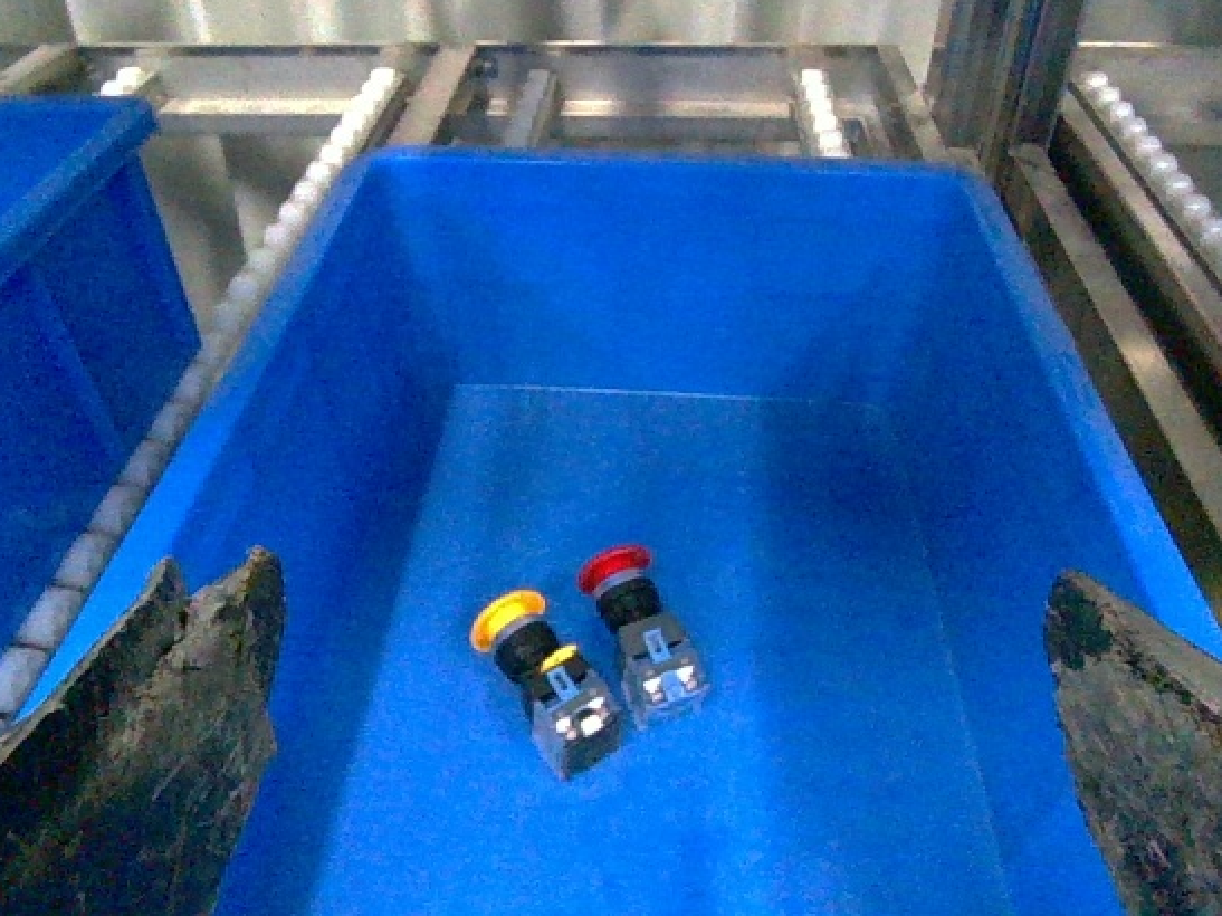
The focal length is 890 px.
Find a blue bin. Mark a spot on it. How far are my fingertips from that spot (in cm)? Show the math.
Where the fingertips would meet: at (662, 591), depth ≈ 10.0 cm
Blue bin: at (798, 378), depth ≈ 57.2 cm
Forward = object depth - fingertip depth = 57.2 - 10.0 = 47.2 cm
Right of the fingertips ≈ 12.4 cm
Down from the fingertips ≈ -3.0 cm
Straight-line distance = √(forward² + right² + down²) = √(47.2² + 12.4² + (-3.0)²) = 48.9 cm
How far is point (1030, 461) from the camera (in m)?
0.363
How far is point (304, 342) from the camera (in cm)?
40.7
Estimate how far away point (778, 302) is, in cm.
54.0
